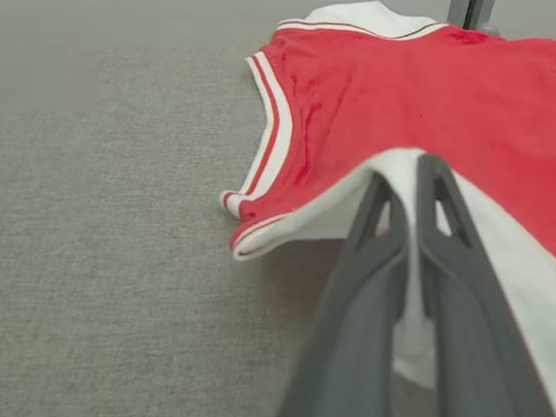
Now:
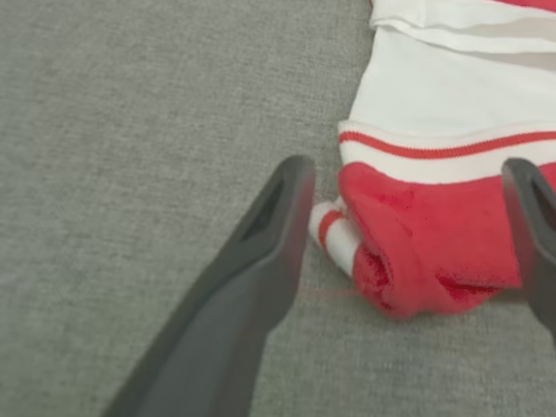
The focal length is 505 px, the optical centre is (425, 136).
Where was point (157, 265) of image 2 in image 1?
[138, 237]
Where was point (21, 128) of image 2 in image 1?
[49, 186]
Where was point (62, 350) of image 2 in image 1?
[92, 280]
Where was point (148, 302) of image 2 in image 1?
[135, 254]
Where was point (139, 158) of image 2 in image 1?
[121, 190]
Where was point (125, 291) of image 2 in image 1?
[122, 251]
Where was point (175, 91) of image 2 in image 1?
[137, 154]
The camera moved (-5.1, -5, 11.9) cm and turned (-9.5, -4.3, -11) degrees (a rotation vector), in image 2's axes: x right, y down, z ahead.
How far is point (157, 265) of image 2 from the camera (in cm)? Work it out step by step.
Same point in image 1: (138, 237)
Lens distortion: small
Corrected for the turn = (138, 237) rotated by (9.5, 4.3, 11) degrees = (183, 100)
Shift in y = 100 - 265 = -165 px
Pixels from centre = 100 - 136 = -36 px
Depth = (focal length * move down - pixels from centre * move ahead) / shift = (505 * (-5) - (-36) * 11.9) / (-165) = (-2525 - (-428.4)) / (-165) = -2096.6 / (-165) = 12.7 cm
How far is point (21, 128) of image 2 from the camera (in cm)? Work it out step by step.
Same point in image 1: (49, 186)
Lens distortion: too large to triangulate
Depth by eye ≈ 14.4 cm
